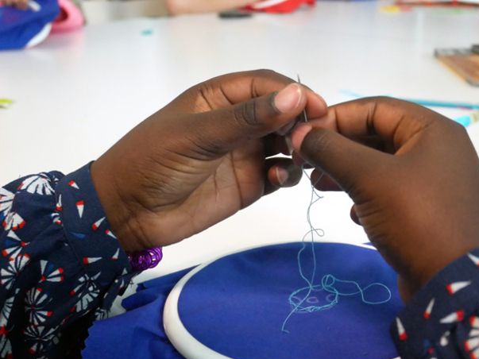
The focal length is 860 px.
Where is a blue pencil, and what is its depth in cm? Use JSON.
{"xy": [451, 103], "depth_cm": 84.9}
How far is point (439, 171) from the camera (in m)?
0.468
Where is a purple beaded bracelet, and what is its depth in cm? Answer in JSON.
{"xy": [145, 259], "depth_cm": 59.1}
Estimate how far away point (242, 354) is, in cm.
49.0
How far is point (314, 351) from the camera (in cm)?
49.1
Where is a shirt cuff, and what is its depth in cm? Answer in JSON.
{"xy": [90, 232], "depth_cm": 55.9}
